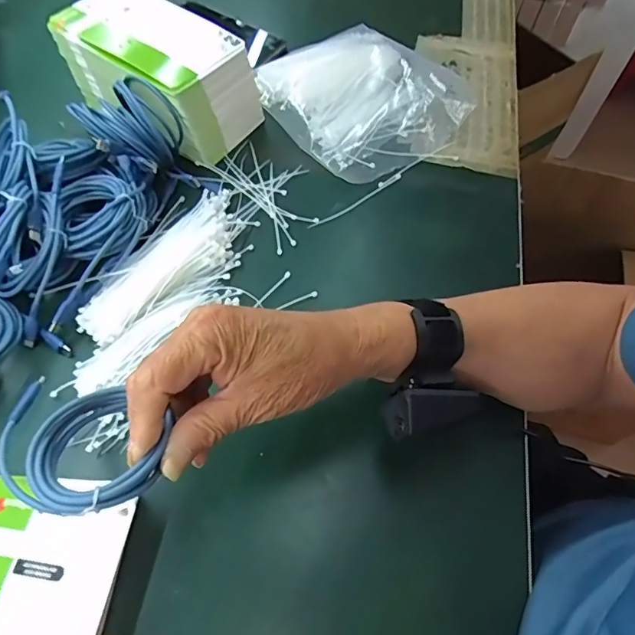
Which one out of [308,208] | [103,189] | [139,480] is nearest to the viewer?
[139,480]

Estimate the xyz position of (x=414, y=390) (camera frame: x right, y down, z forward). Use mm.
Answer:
(61, 46, 307)

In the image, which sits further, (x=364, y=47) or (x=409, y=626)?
(x=364, y=47)

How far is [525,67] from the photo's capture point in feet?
3.485

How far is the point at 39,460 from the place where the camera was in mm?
256

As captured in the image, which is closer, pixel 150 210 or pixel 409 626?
pixel 409 626

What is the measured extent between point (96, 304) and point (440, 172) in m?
0.363

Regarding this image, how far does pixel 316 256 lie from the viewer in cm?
46.1

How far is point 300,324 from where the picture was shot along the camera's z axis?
0.279 metres

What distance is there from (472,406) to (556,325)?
79mm

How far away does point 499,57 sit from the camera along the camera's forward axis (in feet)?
2.018

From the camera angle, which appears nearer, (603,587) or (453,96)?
(603,587)

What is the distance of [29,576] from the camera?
30.7cm

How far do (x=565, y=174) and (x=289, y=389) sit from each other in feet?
2.793

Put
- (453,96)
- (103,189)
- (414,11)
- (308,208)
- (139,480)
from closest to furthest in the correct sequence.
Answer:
(139,480), (103,189), (308,208), (453,96), (414,11)

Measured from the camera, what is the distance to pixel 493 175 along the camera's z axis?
1.713 feet

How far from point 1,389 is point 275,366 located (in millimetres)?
277

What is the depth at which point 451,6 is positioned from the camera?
0.676m

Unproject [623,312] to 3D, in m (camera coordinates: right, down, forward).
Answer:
(0.219, -0.003, 0.347)

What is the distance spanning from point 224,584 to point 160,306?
221 mm

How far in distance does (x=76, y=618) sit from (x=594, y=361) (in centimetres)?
38.1

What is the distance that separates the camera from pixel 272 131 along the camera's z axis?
0.555m

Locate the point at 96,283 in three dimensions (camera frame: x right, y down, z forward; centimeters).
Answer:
(-18.7, -2.9, 41.6)
